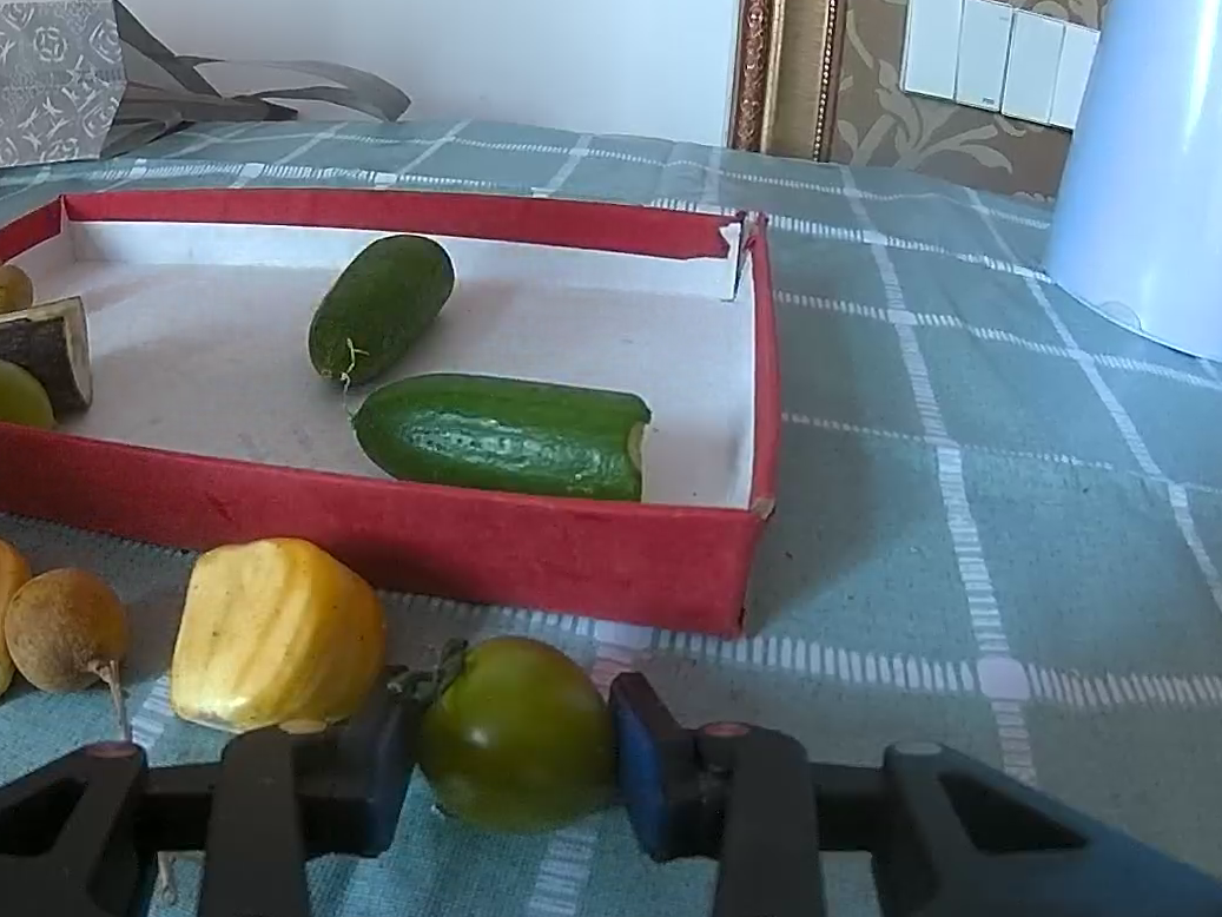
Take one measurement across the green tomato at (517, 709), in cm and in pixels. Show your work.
Real span ≈ 3.0 cm
Opposite edges: (517, 638), (517, 831)
Span in pixels = 831 - 638 = 193 px
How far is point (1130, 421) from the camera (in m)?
0.279
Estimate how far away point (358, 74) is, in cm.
59.5
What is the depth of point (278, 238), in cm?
35.7
